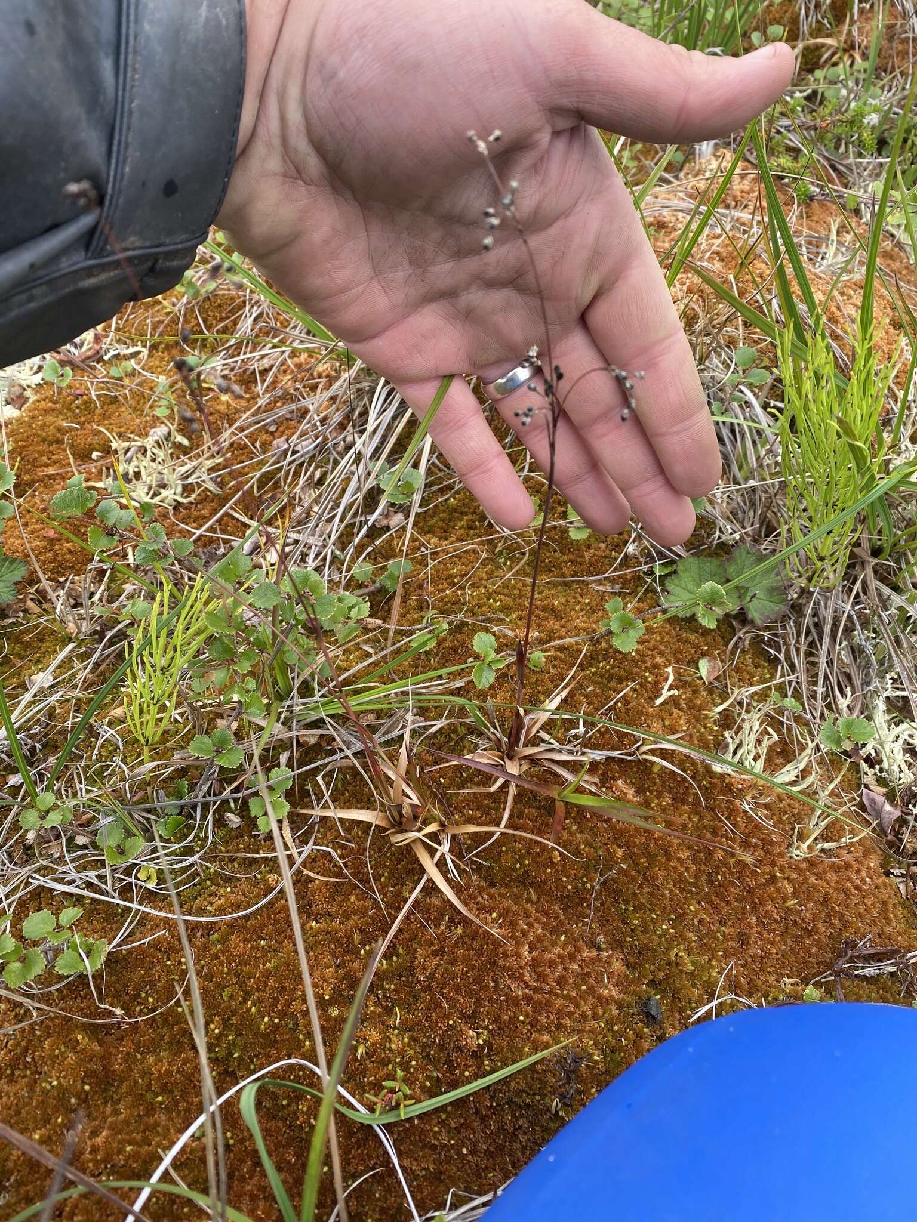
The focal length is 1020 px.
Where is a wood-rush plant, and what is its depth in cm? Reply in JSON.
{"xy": [542, 407], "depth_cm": 30.9}
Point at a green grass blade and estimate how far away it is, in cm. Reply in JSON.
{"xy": [427, 1101], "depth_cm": 30.1}
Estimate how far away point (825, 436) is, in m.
0.375
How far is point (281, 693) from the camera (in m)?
0.375
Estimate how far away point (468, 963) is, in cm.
33.6
